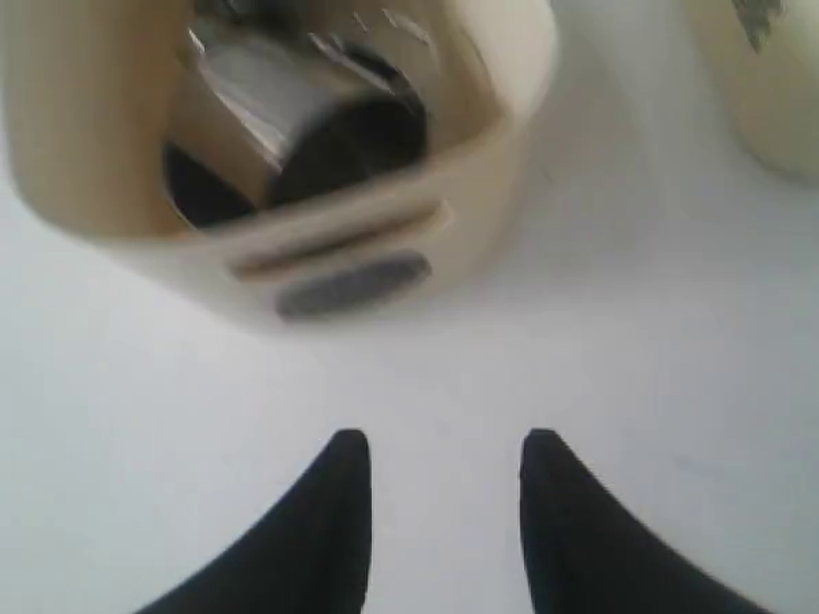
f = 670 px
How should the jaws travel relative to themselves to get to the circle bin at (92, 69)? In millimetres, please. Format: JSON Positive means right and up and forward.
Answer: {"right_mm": -148, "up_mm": 62, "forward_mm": 204}
